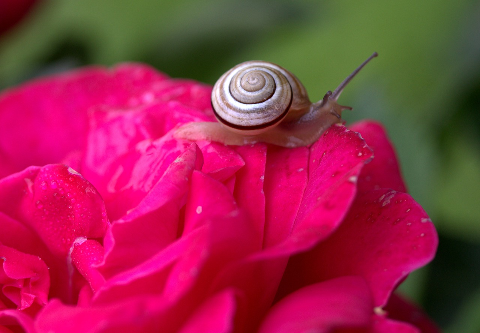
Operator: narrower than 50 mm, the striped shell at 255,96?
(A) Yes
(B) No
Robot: A
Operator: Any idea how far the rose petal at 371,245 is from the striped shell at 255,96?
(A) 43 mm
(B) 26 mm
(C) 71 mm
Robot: A
